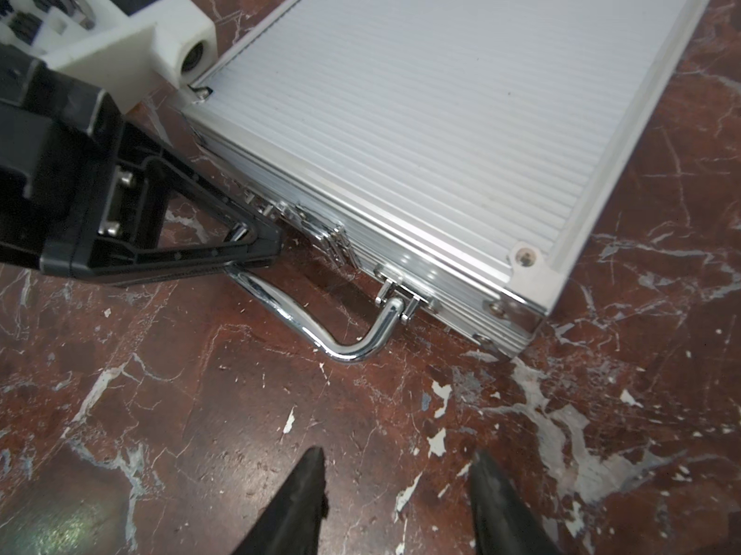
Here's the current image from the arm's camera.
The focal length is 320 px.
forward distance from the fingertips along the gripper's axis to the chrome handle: 7.6cm.
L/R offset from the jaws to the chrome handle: 6.1cm to the left.
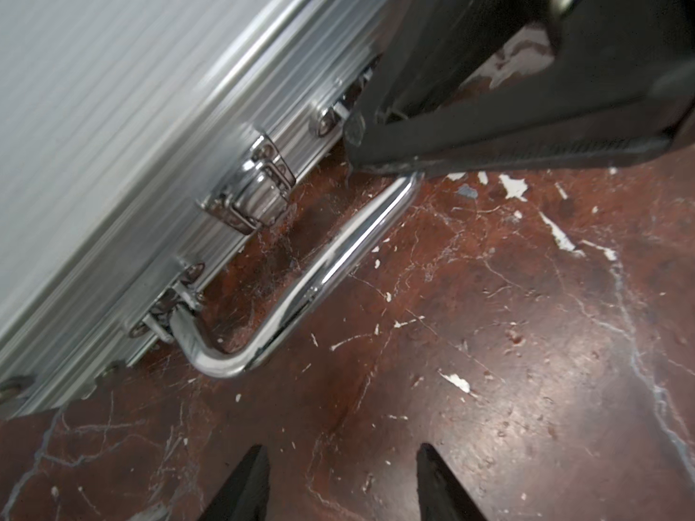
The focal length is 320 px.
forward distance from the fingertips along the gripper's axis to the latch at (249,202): 4.4cm.
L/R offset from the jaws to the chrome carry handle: 1.2cm to the right.
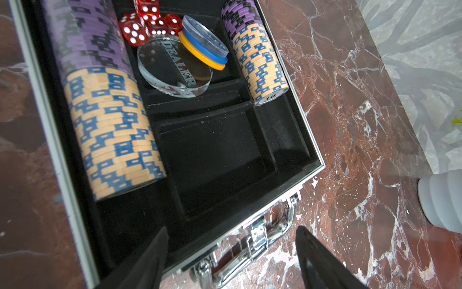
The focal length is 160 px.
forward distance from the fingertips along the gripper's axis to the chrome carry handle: 2.6cm.
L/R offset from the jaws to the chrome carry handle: 2.6cm to the right.
